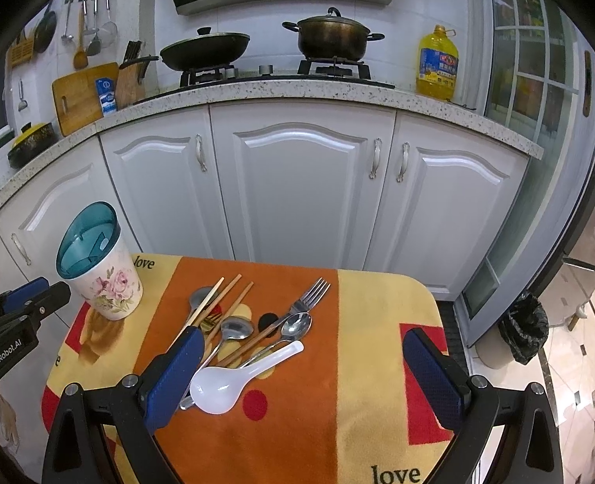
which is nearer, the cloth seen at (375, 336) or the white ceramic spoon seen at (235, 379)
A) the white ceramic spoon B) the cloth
A
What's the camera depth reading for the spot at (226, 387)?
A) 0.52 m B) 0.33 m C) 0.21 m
C
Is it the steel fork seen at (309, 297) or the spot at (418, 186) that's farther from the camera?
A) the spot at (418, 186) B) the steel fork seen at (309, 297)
A
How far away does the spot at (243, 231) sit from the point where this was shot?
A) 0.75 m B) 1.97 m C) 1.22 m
A
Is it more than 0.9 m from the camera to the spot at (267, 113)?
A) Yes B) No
B
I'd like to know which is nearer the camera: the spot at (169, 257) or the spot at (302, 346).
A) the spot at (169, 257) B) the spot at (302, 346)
B
